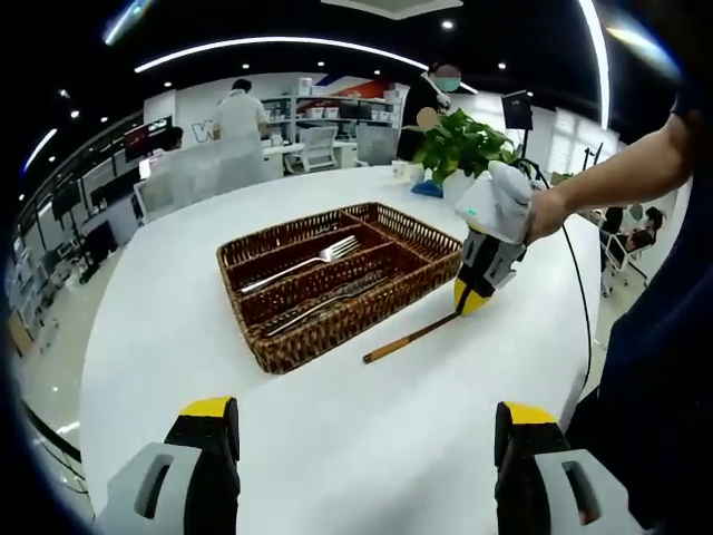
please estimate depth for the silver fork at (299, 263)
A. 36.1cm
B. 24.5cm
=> A. 36.1cm
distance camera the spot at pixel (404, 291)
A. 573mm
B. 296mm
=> B. 296mm
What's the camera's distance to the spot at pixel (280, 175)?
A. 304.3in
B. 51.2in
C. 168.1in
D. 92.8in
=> D. 92.8in
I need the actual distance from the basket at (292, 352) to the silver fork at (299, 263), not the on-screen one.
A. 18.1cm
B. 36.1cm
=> A. 18.1cm
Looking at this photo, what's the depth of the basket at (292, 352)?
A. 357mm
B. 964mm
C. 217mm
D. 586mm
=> C. 217mm
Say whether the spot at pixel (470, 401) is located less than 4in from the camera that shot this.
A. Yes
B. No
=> B. No
